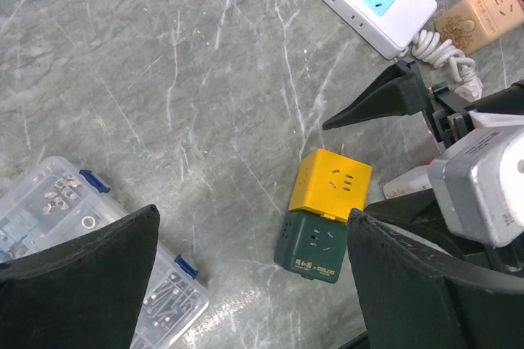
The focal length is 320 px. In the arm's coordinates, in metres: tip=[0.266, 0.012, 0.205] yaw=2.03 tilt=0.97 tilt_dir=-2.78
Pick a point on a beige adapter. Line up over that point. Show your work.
Beige adapter: pixel (479, 19)
Going straight down, the gripper lands at: (234, 205)
Error right in the picture: about 0.255 m
Error up in the picture: about 0.202 m
Picture right, in the arm's axes = (cos(yaw), sin(yaw)) = (cos(2.03), sin(2.03)) = (-0.443, 0.896)
Picture up, in the arm's axes = (-sin(yaw), cos(yaw)) = (-0.896, -0.443)
Move = error right * picture right + error up * picture up = 0.255 * (-0.443, 0.896) + 0.202 * (-0.896, -0.443) = (-0.294, 0.139) m
New position = tip + move = (0.266, 0.012) + (-0.294, 0.139) = (-0.028, 0.151) m
Distance to move = sqrt((-0.294)^2 + 0.139^2) = 0.325 m
Lined up before moving (within 0.02 m)? 0.325 >= 0.02, so no
